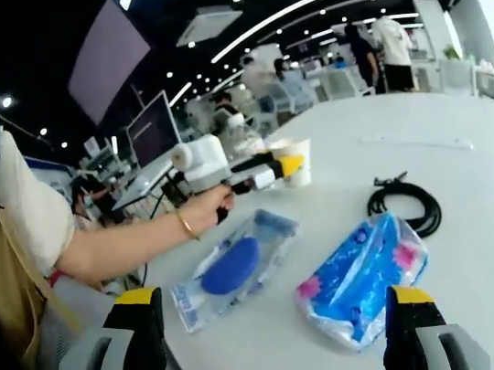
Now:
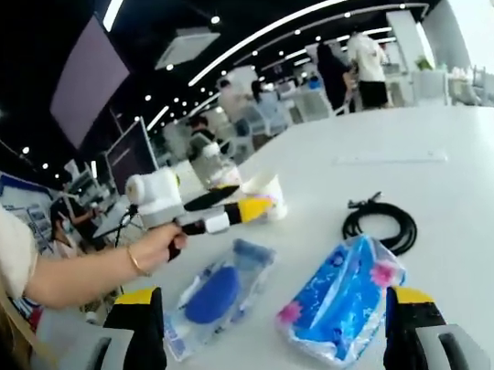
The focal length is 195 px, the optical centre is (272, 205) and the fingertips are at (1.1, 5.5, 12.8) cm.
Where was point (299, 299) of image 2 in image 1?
[319, 274]
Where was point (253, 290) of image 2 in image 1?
[273, 263]
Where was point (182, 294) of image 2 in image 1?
[199, 265]
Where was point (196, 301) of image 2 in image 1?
[213, 271]
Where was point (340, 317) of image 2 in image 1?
[360, 296]
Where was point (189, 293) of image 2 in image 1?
[207, 264]
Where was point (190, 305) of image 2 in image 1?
[207, 276]
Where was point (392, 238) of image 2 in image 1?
[417, 220]
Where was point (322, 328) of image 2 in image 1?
[341, 306]
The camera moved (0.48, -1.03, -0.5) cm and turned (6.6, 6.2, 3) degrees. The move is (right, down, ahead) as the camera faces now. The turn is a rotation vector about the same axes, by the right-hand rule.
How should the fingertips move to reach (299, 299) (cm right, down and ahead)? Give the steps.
Same point in image 1: (319, 274)
Lens distortion: small
Without the rotation = (319, 274) rotated by (-6.6, -6.2, -3) degrees = (303, 297)
Shift in x = 303 - 299 = 4 px, too small to triangulate
Estimated depth ≈ 20.7 cm
Right of the camera ≈ 3.1 cm
Down from the camera ≈ 11.0 cm
From the fingertips = (right, down, depth) - fingertips = (3.1, 11.0, 20.7) - (1.1, 5.5, 12.8) = (2.0, 5.5, 7.9) cm
Between the fingers? no
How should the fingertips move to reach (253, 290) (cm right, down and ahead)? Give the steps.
Same point in image 1: (273, 263)
Lens distortion: small
Without the rotation = (273, 263) rotated by (-6.6, -6.2, -3) degrees = (255, 289)
Shift in x = 255 - 253 = 2 px, too small to triangulate
Estimated depth ≈ 23.5 cm
Right of the camera ≈ -2.5 cm
Down from the camera ≈ 11.2 cm
From the fingertips = (right, down, depth) - fingertips = (-2.5, 11.2, 23.5) - (1.1, 5.5, 12.8) = (-3.6, 5.7, 10.7) cm
Between the fingers? no
